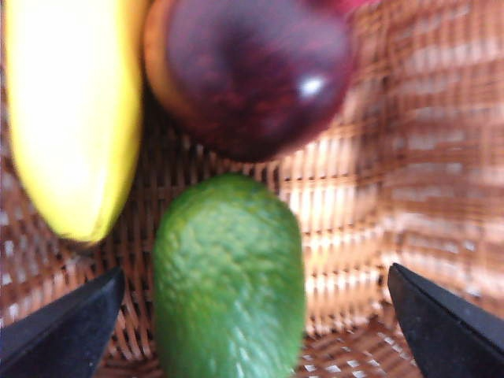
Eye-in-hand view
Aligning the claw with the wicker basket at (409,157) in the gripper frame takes 0.06 m right and 0.03 m up.
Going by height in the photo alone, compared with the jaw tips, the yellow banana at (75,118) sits higher.
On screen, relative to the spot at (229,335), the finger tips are higher.
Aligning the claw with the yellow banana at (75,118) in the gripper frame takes 0.05 m left and 0.05 m up.
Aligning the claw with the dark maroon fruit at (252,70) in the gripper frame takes 0.00 m left and 0.07 m up.
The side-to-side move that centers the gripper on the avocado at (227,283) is 0.01 m left.
